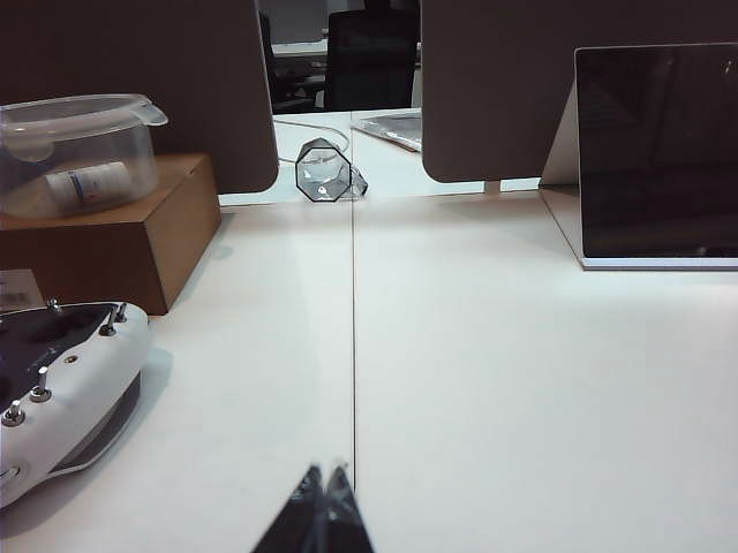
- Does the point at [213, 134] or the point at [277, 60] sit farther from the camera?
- The point at [277, 60].
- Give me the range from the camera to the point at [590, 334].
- 42.7 centimetres.
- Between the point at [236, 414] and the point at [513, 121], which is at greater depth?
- The point at [513, 121].
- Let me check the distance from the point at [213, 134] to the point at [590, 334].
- 51.4 centimetres.
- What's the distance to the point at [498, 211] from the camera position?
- 68.6 centimetres.
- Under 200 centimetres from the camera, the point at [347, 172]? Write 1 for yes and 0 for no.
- 1
